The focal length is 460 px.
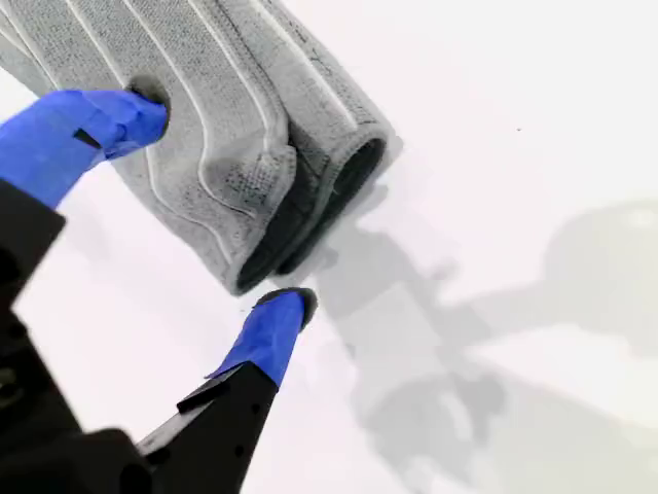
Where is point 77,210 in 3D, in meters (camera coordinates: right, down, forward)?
(-0.135, -0.019, 0.247)

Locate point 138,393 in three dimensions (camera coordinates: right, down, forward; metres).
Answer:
(-0.112, 0.085, 0.268)

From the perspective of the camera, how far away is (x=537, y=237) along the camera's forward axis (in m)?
0.16

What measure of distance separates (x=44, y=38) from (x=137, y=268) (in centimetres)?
11.2

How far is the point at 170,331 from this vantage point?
24.7 centimetres

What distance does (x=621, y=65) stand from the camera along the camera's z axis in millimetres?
143

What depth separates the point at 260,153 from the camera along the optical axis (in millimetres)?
161

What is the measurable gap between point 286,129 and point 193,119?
0.123ft

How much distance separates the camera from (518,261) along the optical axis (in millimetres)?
169

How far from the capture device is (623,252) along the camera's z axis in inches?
6.14

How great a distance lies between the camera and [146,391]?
0.870 ft

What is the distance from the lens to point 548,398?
0.583ft

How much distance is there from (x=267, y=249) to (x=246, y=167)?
3.7 cm

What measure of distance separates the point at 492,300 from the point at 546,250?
0.087ft

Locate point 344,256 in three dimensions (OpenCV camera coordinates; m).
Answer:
(0.005, 0.004, 0.194)

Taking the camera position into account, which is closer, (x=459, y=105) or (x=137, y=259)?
(x=459, y=105)

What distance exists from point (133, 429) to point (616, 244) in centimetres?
26.9

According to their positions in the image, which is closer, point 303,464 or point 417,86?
point 417,86

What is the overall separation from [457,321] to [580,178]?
68mm

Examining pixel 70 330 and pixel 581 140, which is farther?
pixel 70 330

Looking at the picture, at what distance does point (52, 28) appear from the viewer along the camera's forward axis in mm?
194
